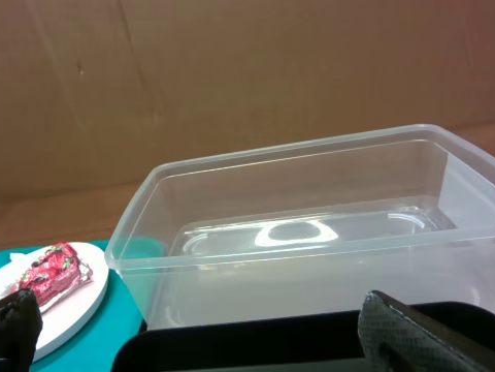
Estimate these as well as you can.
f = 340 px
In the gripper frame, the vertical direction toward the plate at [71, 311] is down.
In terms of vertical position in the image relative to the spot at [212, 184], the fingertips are further down.
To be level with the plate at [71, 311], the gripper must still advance 19.6 cm.
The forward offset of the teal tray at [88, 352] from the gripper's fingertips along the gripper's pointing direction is 14.8 cm.
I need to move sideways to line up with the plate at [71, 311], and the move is 13.7 cm to the left.
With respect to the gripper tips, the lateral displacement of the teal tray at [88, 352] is 10.5 cm to the left.
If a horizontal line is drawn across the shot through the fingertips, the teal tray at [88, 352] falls below it.
